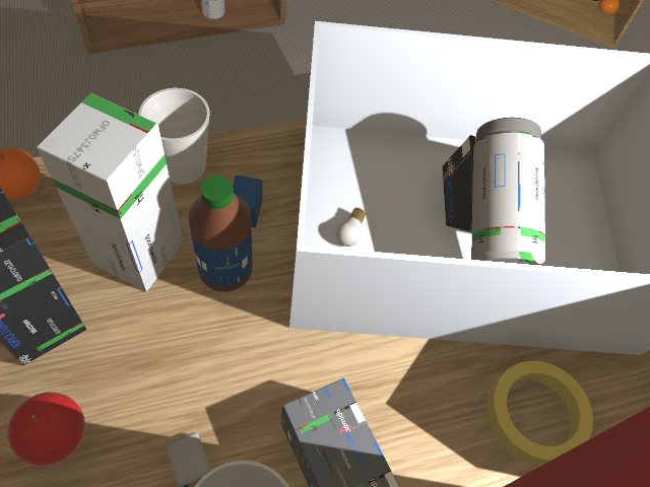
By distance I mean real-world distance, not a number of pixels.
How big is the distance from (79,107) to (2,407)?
1.018ft

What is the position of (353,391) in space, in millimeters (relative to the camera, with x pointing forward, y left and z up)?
(661, -31, -156)

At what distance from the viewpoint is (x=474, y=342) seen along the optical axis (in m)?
0.70

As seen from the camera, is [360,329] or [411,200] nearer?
[360,329]

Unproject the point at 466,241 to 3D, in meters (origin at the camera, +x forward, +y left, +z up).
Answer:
(0.766, -0.173, 0.002)

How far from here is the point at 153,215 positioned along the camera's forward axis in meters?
0.63

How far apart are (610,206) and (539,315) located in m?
0.25

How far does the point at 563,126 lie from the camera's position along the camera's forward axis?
2.692ft

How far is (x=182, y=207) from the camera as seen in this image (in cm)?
76.1

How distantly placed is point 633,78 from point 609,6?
175.9 cm

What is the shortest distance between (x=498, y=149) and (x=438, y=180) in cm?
16.3

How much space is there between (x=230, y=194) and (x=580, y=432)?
16.68 inches

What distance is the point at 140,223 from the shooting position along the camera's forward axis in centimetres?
61.1

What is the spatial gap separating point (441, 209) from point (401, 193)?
0.176 feet

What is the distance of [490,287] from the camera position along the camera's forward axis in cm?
58.8

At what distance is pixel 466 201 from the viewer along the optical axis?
0.72 m

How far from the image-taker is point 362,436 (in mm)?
570

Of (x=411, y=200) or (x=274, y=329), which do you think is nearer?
(x=274, y=329)

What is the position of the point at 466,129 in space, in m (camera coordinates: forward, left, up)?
(0.834, -0.189, 0.152)

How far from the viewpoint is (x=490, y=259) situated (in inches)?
24.99
